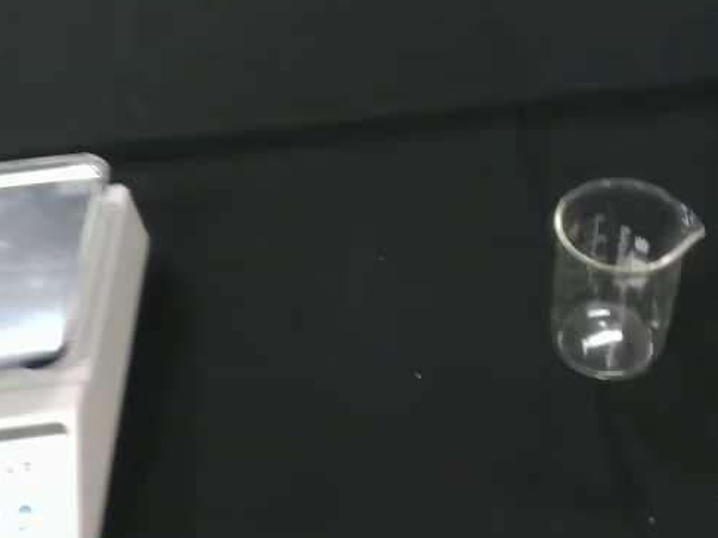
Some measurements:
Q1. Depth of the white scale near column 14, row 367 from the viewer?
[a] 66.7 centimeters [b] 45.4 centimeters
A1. [b] 45.4 centimeters

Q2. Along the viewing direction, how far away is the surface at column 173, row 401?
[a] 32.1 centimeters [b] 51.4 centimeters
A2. [b] 51.4 centimeters

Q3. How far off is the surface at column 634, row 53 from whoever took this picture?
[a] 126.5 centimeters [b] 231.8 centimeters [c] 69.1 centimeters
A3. [c] 69.1 centimeters

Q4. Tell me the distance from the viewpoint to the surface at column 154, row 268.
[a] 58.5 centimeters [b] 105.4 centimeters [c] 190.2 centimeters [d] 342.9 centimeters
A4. [a] 58.5 centimeters

